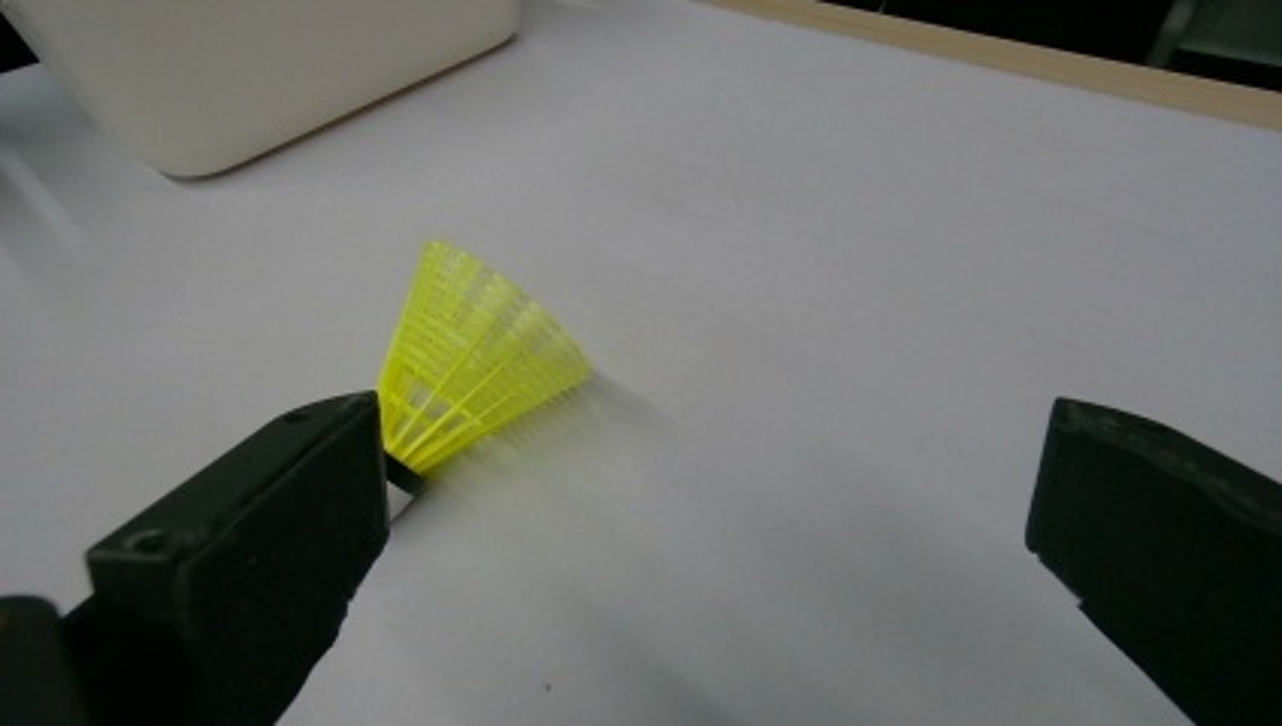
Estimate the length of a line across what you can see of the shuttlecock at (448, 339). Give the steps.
Real size ≈ 5.1 cm
Edge pixels: (413, 279), (500, 428)
Apparent size = √((500 − 413)² + (428 − 279)²) = 173 px
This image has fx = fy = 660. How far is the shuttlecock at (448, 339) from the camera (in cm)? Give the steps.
Distance from the camera = focal length × real size / apparent size = 660 × 5.1 / 173 = 19.5 cm
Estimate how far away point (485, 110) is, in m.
0.369
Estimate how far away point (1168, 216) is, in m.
0.253
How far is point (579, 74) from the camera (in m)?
0.390
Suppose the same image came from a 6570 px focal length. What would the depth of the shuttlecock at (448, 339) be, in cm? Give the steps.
Distance from the camera = focal length × real size / apparent size = 6570 × 5.1 / 173 = 193.7 cm
